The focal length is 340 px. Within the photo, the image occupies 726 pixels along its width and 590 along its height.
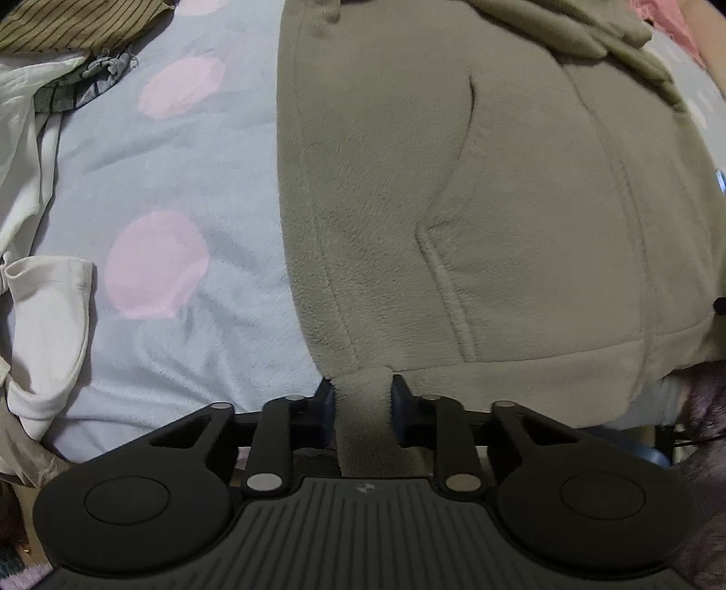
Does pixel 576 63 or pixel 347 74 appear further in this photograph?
pixel 576 63

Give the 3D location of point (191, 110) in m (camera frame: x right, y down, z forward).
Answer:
(-0.122, -0.137, 0.187)

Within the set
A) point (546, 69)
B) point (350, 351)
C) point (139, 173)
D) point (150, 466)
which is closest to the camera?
point (150, 466)

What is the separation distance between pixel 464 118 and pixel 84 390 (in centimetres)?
29.5

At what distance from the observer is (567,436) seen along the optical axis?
0.07 meters

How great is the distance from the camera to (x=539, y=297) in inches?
6.85

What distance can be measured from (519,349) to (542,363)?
17 mm

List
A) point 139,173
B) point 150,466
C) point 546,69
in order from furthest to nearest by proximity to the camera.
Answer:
point 546,69 → point 139,173 → point 150,466

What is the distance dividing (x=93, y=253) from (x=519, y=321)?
260mm

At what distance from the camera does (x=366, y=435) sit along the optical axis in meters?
0.14

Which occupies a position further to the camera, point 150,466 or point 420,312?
point 420,312

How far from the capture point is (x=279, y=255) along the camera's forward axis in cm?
17.5

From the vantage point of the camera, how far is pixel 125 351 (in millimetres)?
158

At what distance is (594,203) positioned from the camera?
192 mm

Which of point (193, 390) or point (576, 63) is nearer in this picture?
point (193, 390)

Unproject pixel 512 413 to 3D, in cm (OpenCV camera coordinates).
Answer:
(4.2, 3.1, 8.8)

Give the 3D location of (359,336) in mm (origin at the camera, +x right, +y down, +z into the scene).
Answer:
(-2, 14, 152)

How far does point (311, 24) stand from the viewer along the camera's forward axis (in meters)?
0.19

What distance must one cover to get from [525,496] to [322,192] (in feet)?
0.53

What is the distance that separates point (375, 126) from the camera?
0.589ft

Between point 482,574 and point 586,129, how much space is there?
300mm

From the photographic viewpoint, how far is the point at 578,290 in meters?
0.18

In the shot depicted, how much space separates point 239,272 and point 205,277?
20mm
